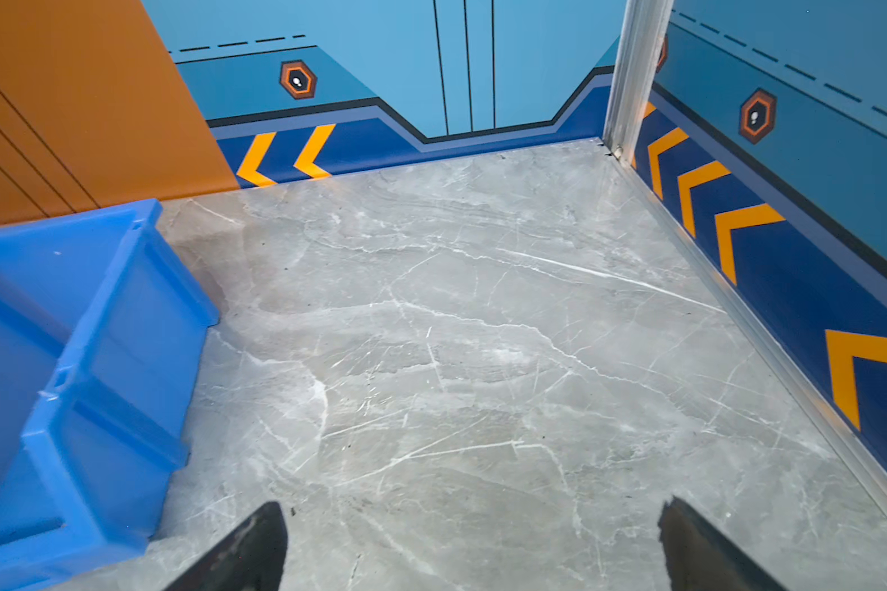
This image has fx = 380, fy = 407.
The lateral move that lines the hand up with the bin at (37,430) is 216 mm to the left.
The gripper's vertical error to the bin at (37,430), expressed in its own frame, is 50 mm down.
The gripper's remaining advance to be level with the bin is 82 mm.
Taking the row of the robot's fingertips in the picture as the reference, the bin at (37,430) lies above it.
